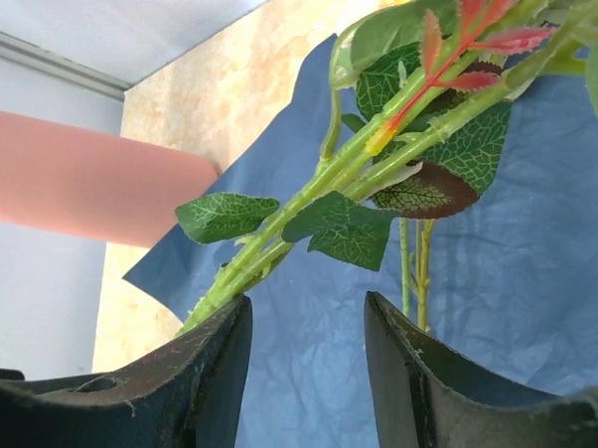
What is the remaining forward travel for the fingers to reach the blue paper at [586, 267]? 65 millimetres from the fingertips.
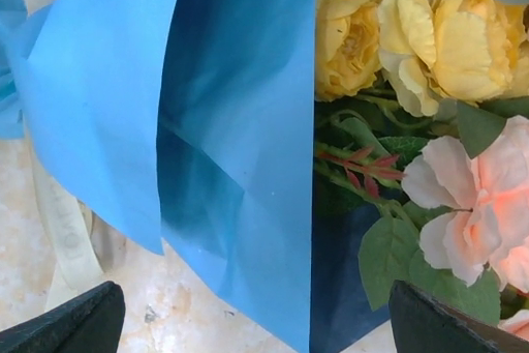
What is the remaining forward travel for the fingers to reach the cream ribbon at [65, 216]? 106 millimetres from the fingertips.
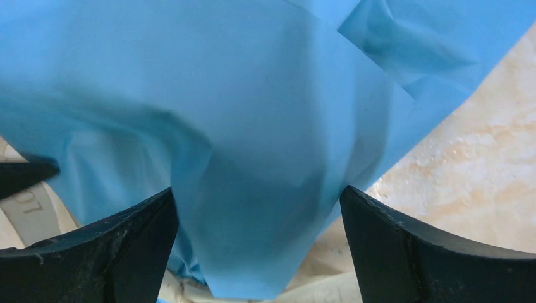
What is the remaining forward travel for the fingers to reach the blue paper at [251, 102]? 22 millimetres from the fingertips.
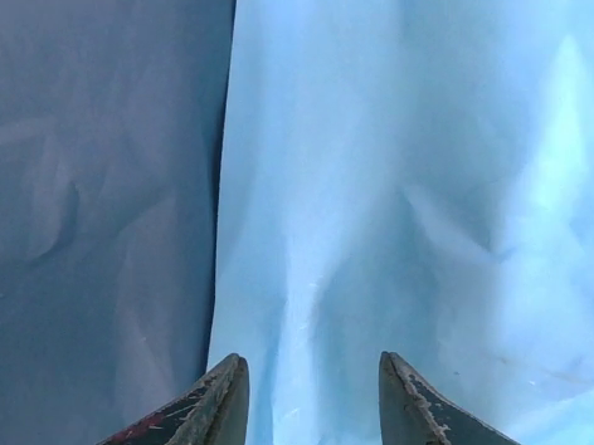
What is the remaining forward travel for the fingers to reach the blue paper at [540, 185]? 25 millimetres from the fingertips.
